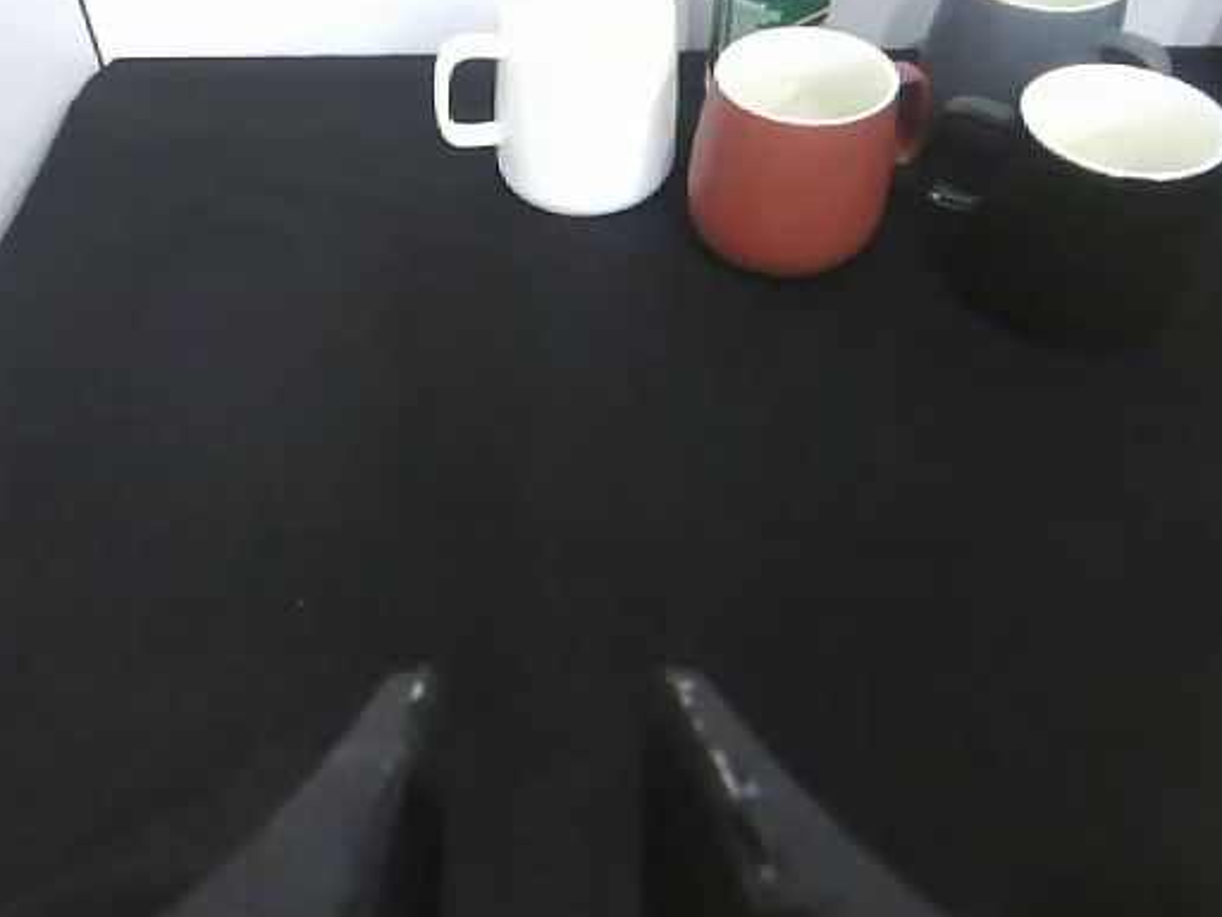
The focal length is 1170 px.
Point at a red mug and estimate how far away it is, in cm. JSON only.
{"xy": [850, 99], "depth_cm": 50.8}
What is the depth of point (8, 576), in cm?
41.2
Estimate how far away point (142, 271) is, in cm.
53.0
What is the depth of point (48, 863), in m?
0.34
